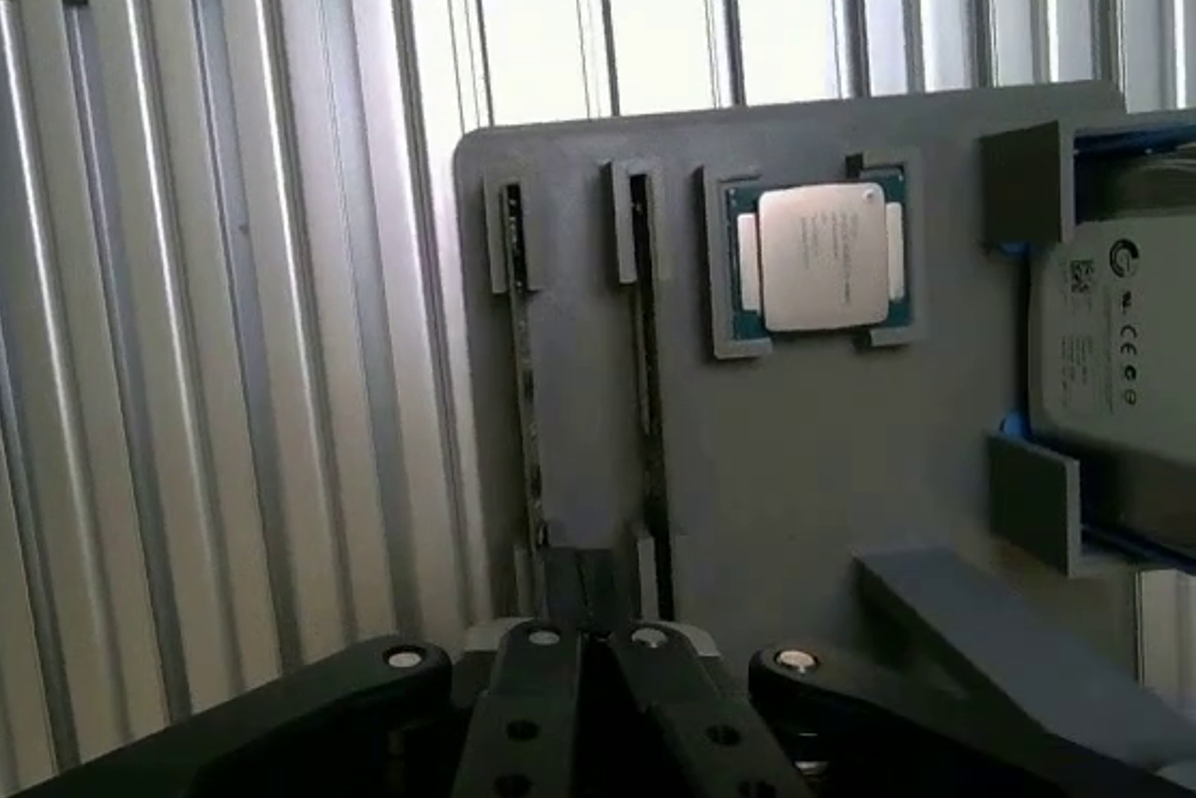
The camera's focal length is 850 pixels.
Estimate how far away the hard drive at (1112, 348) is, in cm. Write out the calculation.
Real size ≈ 10.1 cm
Edges: (1112, 160), (1112, 530)
Apparent size = 530 - 160 = 370 px
Depth = focal length × real size / apparent size = 850 × 10.1 / 370 = 23.2 cm
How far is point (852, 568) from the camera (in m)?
0.270
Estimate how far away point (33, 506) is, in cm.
28.0
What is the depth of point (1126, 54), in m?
0.264
